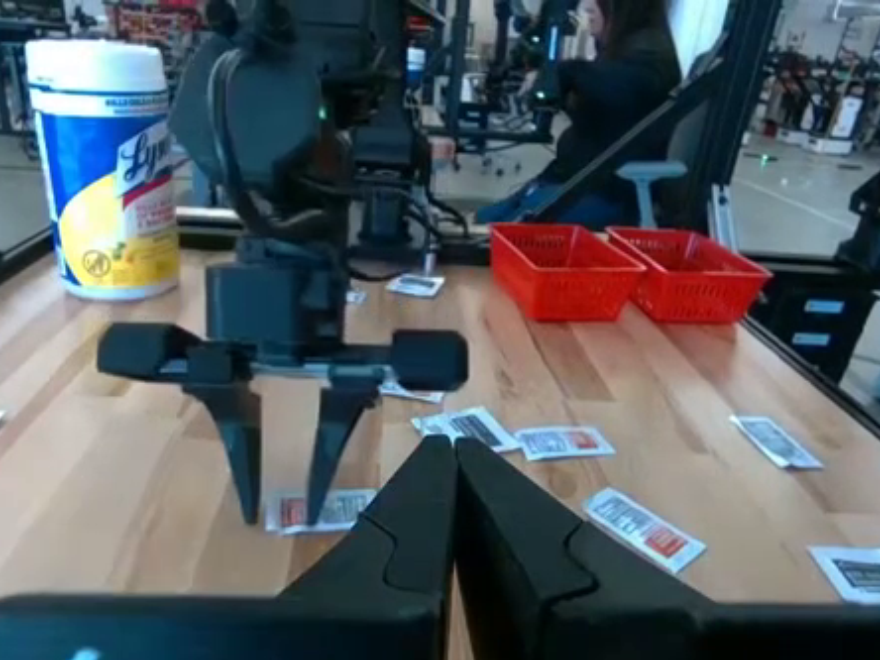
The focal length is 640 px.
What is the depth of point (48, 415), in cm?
41.7
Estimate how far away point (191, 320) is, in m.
0.563
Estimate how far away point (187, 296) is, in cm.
61.3
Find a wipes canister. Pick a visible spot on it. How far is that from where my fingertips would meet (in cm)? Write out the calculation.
Where the fingertips would meet: pixel (463, 476), depth ≈ 11.0 cm
Wipes canister: pixel (96, 80), depth ≈ 50.1 cm
Forward = object depth - fingertip depth = 50.1 - 11.0 = 39.1 cm
Right of the fingertips ≈ -25.2 cm
Down from the fingertips ≈ -24.2 cm
Distance = sqrt(forward^2 + right^2 + down^2) = sqrt(39.1^2 + (-25.2)^2 + (-24.2)^2) = 52.4 cm
